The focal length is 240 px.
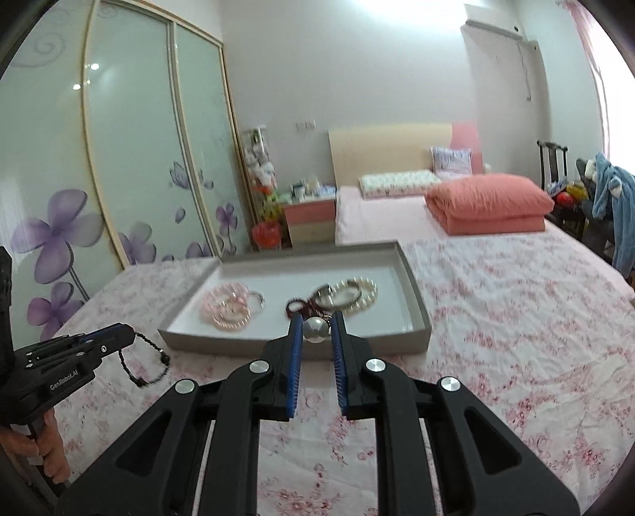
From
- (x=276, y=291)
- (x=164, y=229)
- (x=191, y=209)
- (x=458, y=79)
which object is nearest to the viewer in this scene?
(x=276, y=291)

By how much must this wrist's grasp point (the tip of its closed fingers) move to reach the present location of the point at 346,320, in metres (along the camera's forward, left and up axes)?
(0.159, -0.034, -0.039)

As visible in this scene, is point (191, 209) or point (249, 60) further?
point (249, 60)

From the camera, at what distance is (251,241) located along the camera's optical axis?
236.6cm

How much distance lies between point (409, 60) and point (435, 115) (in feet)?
1.984

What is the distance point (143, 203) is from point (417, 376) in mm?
1380

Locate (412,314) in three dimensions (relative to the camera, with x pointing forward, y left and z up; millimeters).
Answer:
(270, -113, -67)

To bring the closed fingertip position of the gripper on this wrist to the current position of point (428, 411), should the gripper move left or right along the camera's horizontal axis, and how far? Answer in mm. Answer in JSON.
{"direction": "right", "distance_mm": 35}

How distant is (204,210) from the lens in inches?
62.33

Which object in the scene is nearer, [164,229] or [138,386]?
[138,386]

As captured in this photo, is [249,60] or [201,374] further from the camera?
[249,60]

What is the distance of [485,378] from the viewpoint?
170 mm

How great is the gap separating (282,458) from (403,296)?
0.241m

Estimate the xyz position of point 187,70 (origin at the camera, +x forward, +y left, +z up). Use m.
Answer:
(1.235, 0.974, 1.400)

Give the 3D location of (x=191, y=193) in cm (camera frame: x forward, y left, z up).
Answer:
(147.8, 85.7, 44.0)

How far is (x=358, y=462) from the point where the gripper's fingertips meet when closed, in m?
0.123

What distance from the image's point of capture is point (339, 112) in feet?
6.365

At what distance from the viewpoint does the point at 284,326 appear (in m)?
0.294

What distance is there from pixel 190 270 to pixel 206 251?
1.250 m

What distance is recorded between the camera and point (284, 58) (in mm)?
1726

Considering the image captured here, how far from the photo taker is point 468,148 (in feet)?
6.006

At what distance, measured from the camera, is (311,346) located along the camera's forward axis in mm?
227

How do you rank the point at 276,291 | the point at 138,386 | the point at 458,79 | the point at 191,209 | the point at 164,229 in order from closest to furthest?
the point at 138,386
the point at 276,291
the point at 164,229
the point at 191,209
the point at 458,79

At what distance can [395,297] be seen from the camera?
31.0 centimetres

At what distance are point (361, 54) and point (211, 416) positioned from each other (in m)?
2.522

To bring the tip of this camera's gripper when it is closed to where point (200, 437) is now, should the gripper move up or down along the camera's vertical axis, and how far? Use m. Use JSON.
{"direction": "down", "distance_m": 0.019}

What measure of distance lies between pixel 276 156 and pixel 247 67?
101.8 cm
